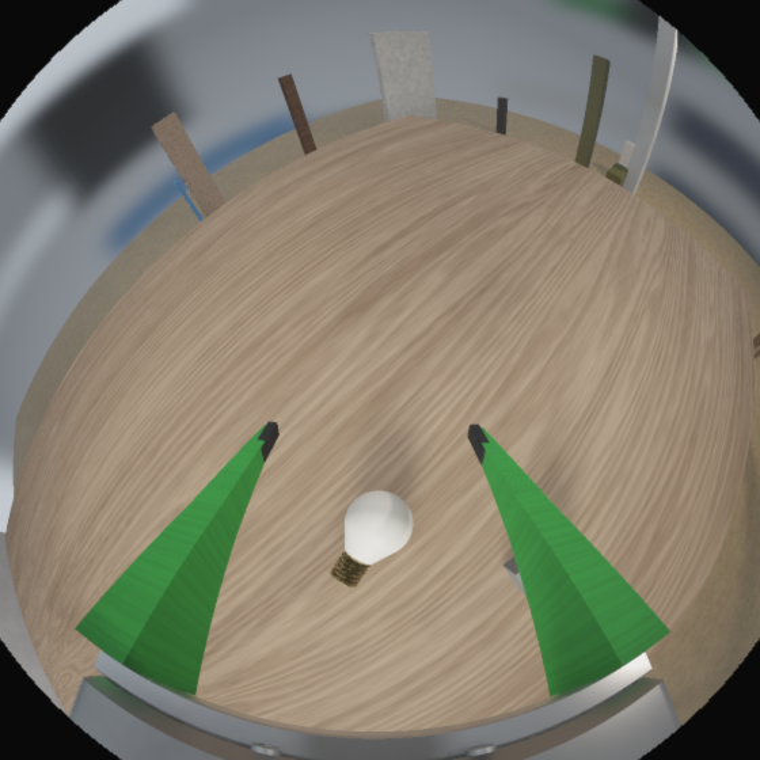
> Before grasping the point at (159, 418), does the gripper need to go left?
Yes
> Before grasping the point at (235, 414), does the gripper need to go left?
Yes
> Before grasping the point at (593, 369), does the gripper need to go left?
No
> How far in front of the end effector tip, along its axis, is the point at (235, 414)? Measure in metres. No need to be exact.
0.06 m
